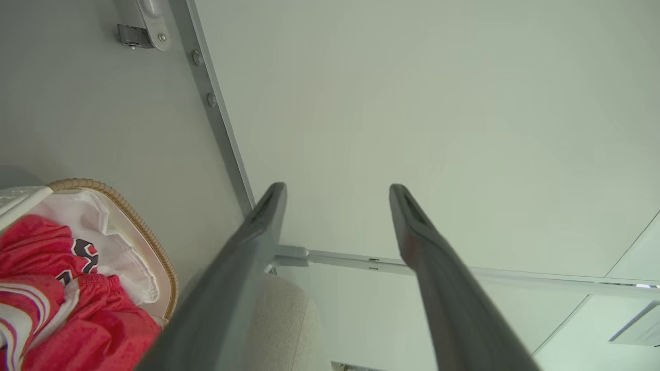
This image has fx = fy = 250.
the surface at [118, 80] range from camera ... 453 mm
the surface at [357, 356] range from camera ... 1398 mm
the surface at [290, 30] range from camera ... 521 mm
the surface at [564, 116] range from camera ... 498 mm
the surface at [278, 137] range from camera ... 678 mm
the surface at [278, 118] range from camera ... 645 mm
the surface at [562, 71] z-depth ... 456 mm
